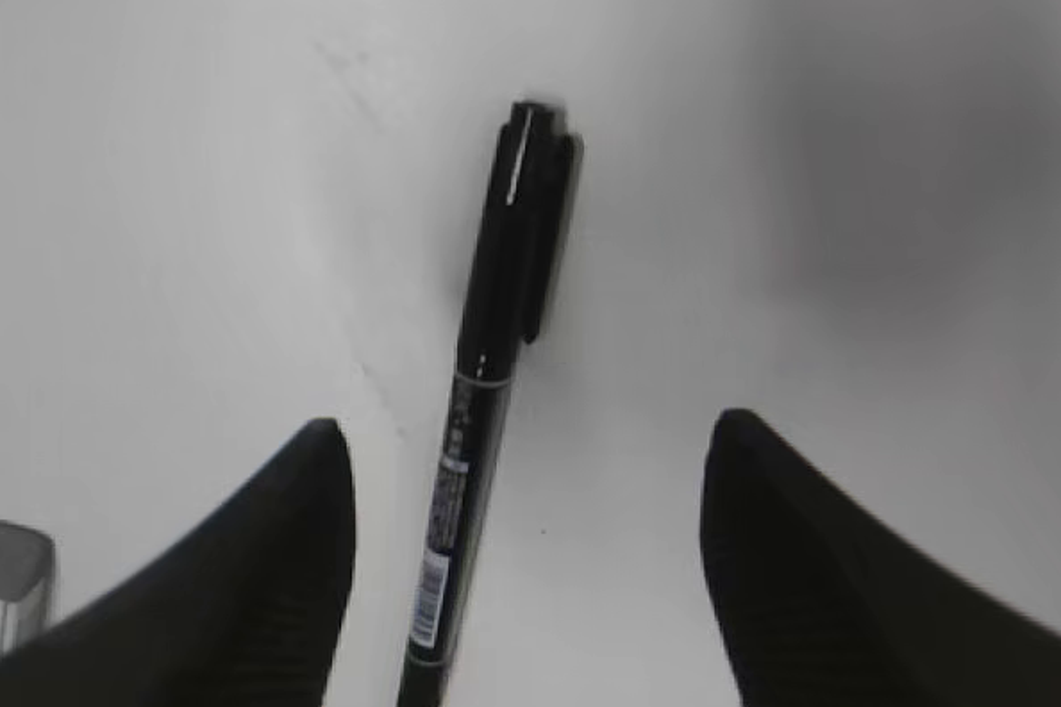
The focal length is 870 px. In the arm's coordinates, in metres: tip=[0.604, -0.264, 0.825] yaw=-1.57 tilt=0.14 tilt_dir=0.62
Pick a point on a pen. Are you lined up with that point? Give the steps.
Pen: pixel (522, 222)
Where the gripper would land: (546, 361)
Error right in the picture ≈ -0.004 m
Error up in the picture ≈ 0.029 m
Picture right, in the arm's axes = (cos(yaw), sin(yaw)) = (cos(-1.57), sin(-1.57)) = (0.001, -1.000)
Picture up, in the arm's axes = (-sin(yaw), cos(yaw)) = (1.000, 0.001)
Move = error right × picture right + error up × picture up = -0.004 × (0.001, -1.000) + 0.029 × (1.000, 0.001) = (0.029, 0.004) m
Goal = tip + move = (0.604, -0.264) + (0.029, 0.004) = (0.633, -0.260) m
Distance to move = √(0.029² + 0.004²) = 0.029 m
Lined up (within 0.02 m)? 0.029 ≥ 0.02, so no
